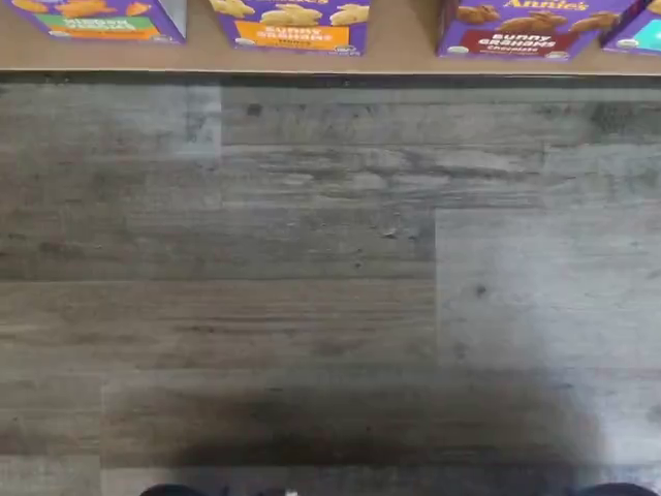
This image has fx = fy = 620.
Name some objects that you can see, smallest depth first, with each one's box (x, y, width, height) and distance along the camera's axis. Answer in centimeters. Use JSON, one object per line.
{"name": "purple snack box", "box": [438, 0, 202, 61], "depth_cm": 56.6}
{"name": "purple snack box", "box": [211, 0, 159, 56], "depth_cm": 57.5}

